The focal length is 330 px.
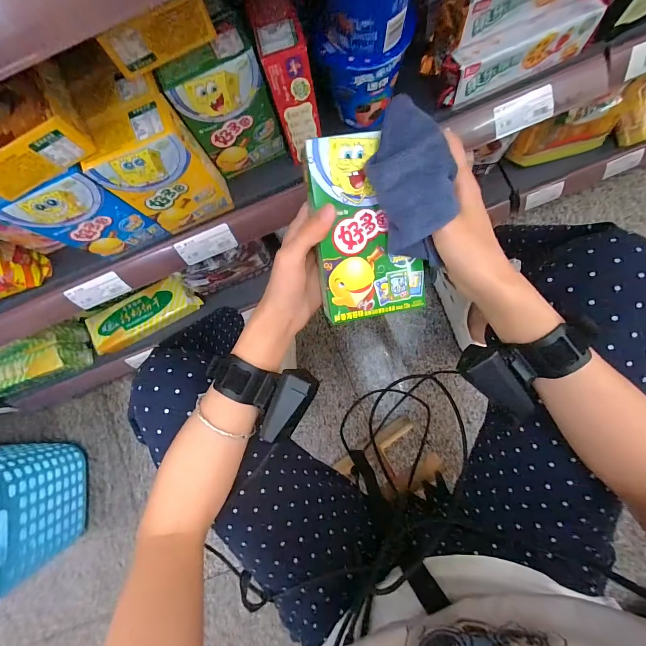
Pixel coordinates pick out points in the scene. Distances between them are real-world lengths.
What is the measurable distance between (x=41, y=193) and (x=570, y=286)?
1.573 feet

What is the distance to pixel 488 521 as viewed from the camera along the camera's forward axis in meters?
0.372

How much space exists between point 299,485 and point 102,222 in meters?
0.363

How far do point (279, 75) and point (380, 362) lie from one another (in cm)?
59.7

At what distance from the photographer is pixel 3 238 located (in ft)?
1.280

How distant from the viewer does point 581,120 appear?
0.572 metres

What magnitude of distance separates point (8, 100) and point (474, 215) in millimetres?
357

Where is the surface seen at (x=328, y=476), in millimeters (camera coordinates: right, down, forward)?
(8, 198, 430)

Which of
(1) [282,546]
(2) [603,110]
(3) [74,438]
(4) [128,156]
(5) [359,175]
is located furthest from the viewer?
(3) [74,438]

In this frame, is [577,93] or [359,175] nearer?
[359,175]

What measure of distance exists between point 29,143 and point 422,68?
17.30 inches

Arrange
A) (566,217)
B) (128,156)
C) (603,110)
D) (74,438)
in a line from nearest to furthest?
(128,156) → (603,110) → (566,217) → (74,438)

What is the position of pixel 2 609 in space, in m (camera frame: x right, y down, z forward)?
(-0.768, 0.686, 0.800)

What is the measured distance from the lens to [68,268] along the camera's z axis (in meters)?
0.446

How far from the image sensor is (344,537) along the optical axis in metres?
0.385

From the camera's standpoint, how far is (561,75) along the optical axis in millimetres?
418

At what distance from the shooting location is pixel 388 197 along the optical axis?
249 millimetres

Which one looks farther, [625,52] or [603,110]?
[603,110]

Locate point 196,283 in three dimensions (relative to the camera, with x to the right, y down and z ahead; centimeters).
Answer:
(-23.5, -7.4, 62.0)

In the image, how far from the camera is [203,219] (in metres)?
0.424

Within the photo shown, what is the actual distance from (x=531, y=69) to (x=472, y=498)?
52.1 cm

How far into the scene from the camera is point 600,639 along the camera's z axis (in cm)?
22.0

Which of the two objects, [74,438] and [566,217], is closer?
[566,217]
